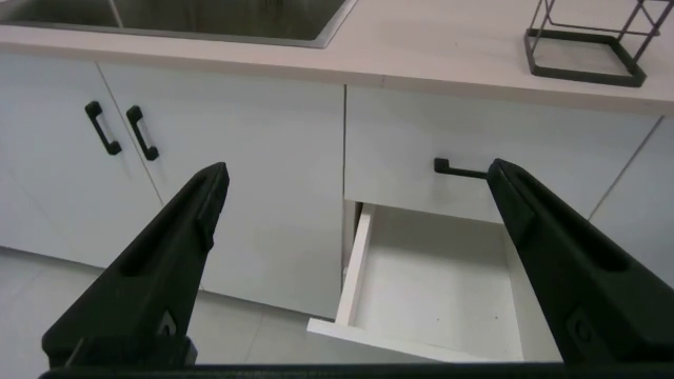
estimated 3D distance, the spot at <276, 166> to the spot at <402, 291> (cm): 34.1
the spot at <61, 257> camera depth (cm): 99.3
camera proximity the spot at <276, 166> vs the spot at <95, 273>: spot at <276, 166>
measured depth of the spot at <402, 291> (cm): 67.3
